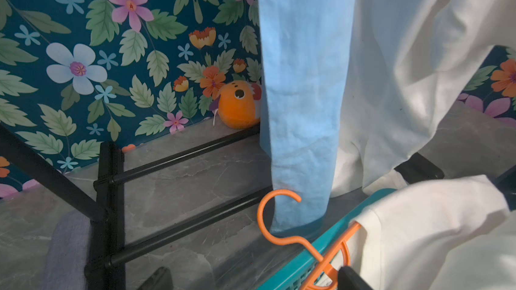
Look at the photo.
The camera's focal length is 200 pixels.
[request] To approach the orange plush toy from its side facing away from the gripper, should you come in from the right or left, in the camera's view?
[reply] Left.
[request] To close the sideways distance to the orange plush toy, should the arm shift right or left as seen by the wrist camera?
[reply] Left.
